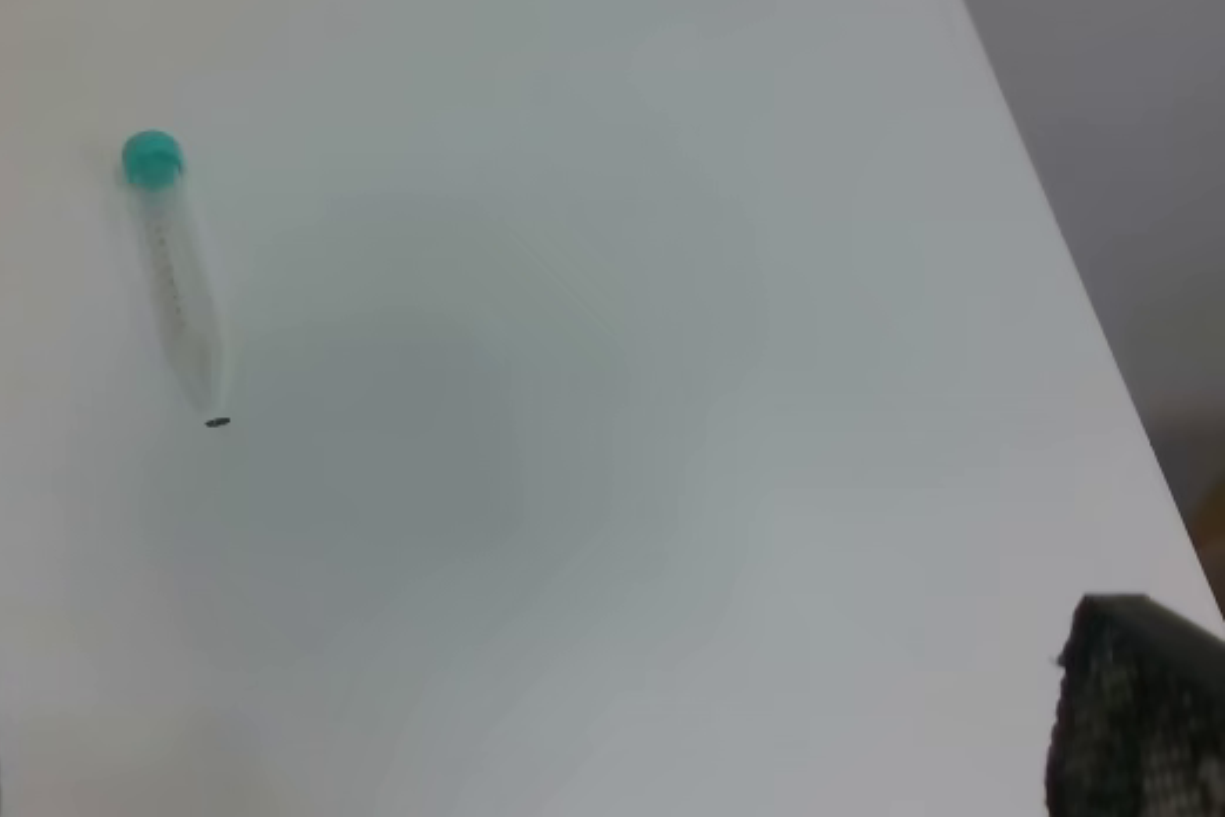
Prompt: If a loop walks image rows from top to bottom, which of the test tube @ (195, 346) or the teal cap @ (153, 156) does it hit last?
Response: The test tube

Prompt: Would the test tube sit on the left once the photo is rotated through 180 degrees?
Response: No

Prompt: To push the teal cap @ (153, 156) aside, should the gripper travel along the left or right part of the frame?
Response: Left

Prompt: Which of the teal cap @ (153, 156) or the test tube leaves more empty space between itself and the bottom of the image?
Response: The teal cap

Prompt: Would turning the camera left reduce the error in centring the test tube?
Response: Yes

